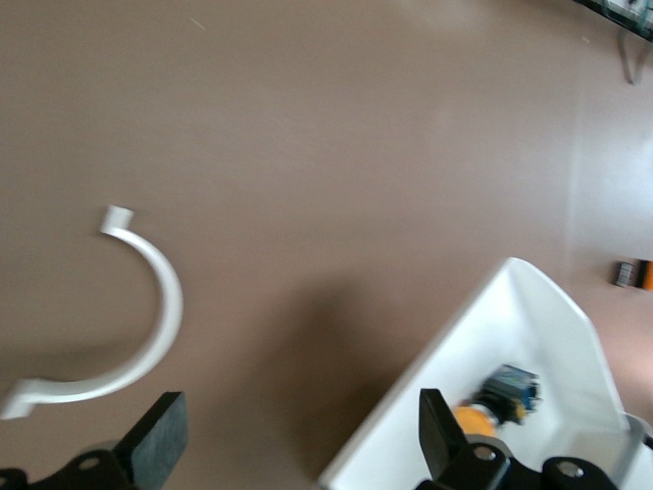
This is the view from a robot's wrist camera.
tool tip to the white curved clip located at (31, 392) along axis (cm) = 17
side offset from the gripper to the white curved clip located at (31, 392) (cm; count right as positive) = -25
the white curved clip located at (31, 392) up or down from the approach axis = down
